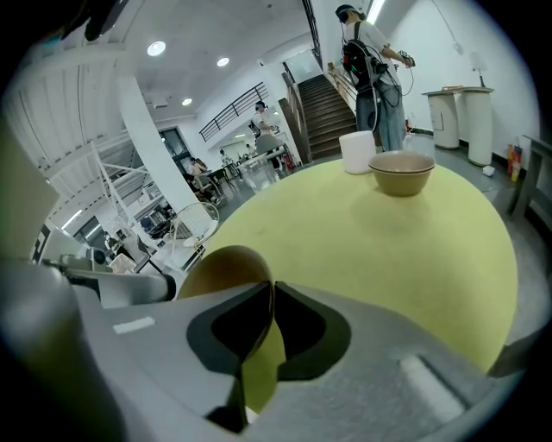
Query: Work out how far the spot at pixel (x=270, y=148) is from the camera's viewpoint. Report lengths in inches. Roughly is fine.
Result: 78 in.
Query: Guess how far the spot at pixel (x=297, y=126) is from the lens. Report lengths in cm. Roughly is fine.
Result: 206 cm.
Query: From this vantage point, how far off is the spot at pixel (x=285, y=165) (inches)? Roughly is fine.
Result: 105 in.
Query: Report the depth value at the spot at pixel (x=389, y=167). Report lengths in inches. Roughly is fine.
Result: 8 in.
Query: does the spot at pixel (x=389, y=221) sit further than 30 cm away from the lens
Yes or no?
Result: No.
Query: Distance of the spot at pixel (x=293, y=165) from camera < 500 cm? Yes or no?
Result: Yes.
